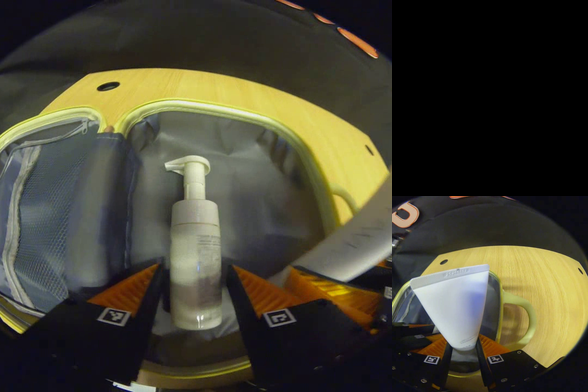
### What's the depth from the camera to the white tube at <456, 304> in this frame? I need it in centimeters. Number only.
6.7

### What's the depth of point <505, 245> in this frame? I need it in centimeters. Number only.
43.8

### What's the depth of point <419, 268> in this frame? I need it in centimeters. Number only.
58.1

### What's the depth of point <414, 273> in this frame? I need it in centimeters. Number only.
57.4

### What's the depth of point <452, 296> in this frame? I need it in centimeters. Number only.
6.3

